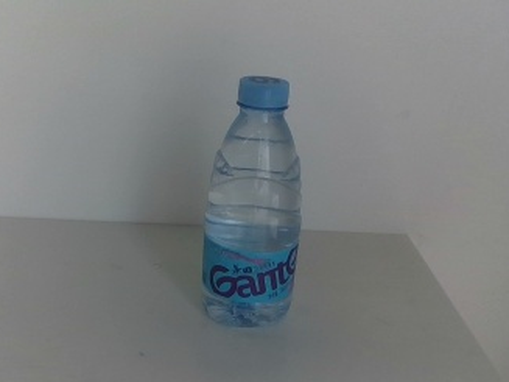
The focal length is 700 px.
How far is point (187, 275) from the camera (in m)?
0.58
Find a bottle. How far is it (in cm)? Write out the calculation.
Location: (252, 208)
Opposite edges: (246, 326), (261, 77)
Span in the image = √((261 − 246)² + (326 − 77)²) = 249 px
True span ≈ 17.0 cm
Depth = focal length × true span ÷ span in the image = 700 × 17.0 ÷ 249 = 47.8 cm
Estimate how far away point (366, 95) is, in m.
0.62
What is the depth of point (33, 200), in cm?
64.6
